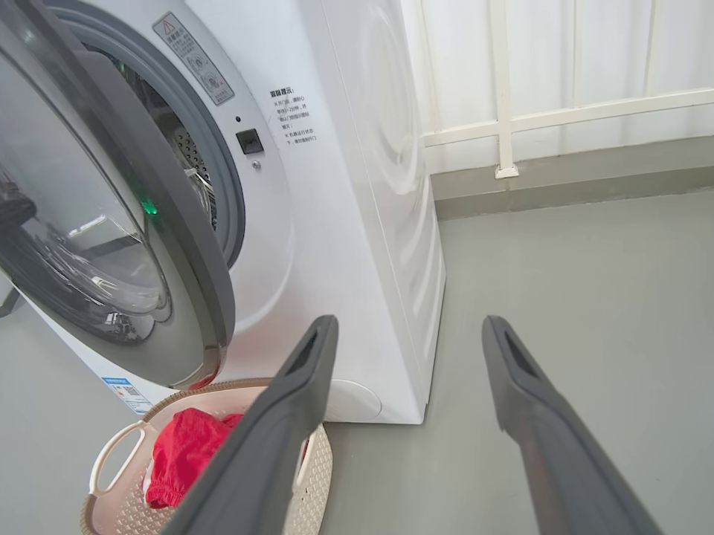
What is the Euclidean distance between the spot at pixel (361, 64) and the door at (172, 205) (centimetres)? 25.0 cm
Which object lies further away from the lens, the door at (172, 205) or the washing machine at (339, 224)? The washing machine
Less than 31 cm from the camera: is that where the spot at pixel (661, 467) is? No
